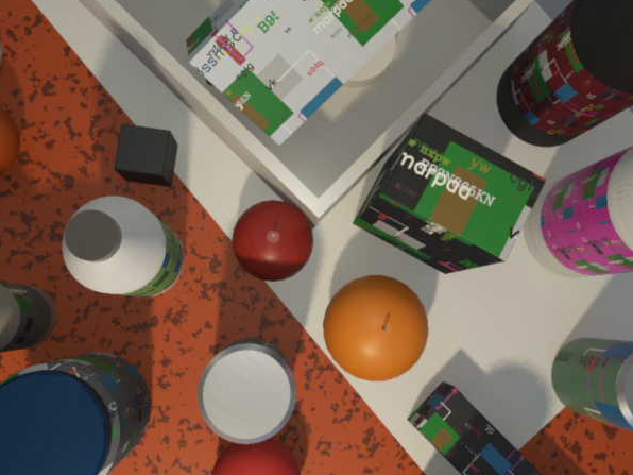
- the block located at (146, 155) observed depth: 54.9 cm
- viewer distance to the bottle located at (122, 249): 43.2 cm
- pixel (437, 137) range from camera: 45.4 cm
